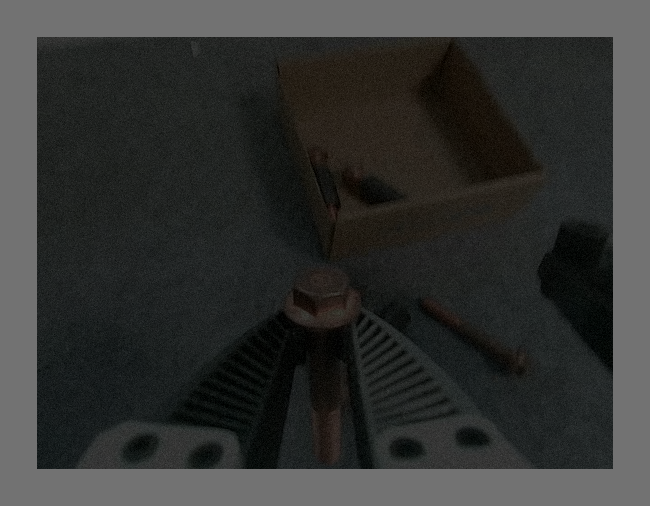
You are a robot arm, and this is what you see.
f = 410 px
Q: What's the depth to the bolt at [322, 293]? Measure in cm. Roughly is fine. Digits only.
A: 11
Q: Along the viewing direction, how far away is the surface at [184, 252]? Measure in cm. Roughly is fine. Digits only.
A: 29
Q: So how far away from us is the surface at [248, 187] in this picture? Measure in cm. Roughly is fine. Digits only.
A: 32
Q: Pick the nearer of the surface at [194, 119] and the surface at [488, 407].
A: surface at [488, 407]
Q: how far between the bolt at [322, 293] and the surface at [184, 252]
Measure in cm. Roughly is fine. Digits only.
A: 20
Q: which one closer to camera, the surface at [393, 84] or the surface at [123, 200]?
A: surface at [123, 200]
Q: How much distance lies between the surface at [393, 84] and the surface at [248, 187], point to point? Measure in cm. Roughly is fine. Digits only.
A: 16
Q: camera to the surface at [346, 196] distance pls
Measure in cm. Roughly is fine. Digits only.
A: 32
